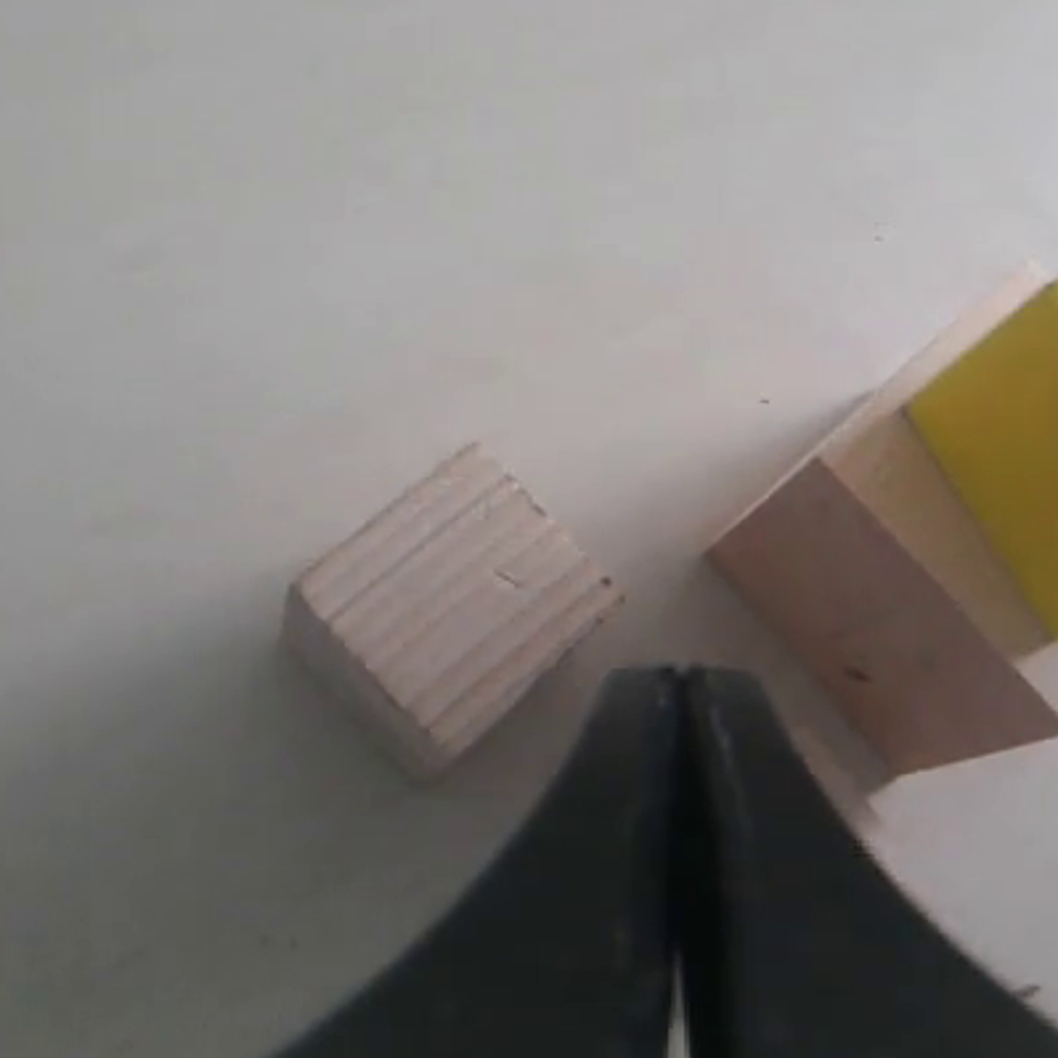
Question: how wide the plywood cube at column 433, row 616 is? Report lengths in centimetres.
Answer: Roughly 5.7 centimeters

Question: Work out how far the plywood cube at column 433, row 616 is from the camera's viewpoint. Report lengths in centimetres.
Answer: Roughly 26.5 centimeters

